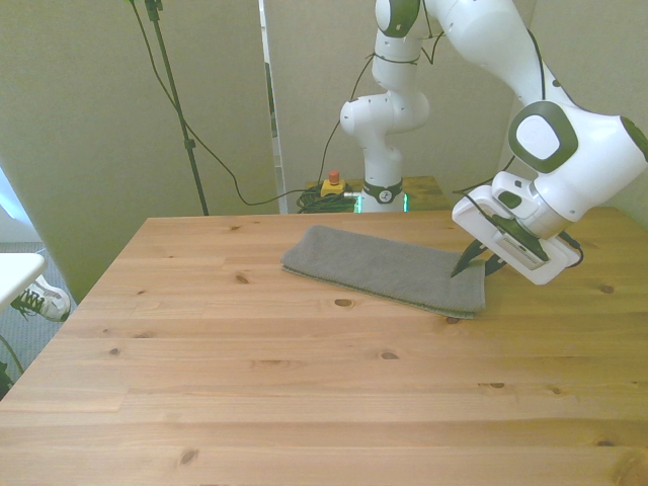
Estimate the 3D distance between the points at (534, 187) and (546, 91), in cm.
20.1
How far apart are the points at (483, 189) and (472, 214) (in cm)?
4.3
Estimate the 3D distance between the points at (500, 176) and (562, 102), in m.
0.13
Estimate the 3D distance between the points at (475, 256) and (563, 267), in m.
0.13
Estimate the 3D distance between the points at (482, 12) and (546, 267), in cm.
42.1
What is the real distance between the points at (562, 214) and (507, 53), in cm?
29.3
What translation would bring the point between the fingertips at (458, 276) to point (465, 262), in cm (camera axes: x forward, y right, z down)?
-3.3, 0.1, -2.8
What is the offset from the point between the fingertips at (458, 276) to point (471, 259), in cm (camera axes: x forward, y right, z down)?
-4.1, 0.9, -3.4
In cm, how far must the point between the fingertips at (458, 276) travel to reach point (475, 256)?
6.3
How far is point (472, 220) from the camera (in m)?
0.66
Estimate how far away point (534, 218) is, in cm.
59.0
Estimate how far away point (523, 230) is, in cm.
61.6
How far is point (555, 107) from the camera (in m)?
0.56
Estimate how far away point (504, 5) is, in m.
0.63
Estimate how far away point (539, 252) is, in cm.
64.1
